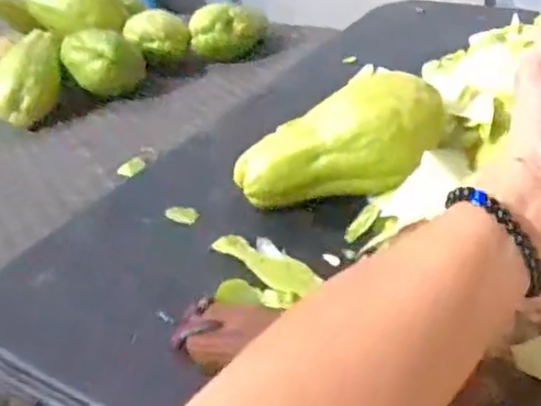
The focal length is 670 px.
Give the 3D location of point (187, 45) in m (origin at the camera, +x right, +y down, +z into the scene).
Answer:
(-0.108, -0.214, 0.899)

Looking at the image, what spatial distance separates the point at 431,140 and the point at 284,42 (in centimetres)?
49.4

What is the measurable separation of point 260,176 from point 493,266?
0.809 ft

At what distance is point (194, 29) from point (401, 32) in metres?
0.282

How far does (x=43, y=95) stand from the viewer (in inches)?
32.14

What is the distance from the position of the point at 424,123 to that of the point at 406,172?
41mm

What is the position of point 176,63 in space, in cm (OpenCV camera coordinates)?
(-12.1, -18.8, 89.1)

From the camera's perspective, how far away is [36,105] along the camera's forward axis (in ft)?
2.664

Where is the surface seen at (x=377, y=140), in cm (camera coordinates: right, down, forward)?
(8.4, -5.0, 50.8)

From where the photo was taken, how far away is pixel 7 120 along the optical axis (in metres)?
0.796

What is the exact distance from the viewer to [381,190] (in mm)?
525

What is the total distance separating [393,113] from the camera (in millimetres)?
507

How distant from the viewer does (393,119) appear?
50.4 cm

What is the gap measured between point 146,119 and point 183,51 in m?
0.112

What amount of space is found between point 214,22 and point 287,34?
15.6 centimetres

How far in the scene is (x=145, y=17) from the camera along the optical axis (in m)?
0.901

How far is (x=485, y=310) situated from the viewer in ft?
1.042

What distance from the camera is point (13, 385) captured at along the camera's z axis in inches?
20.27
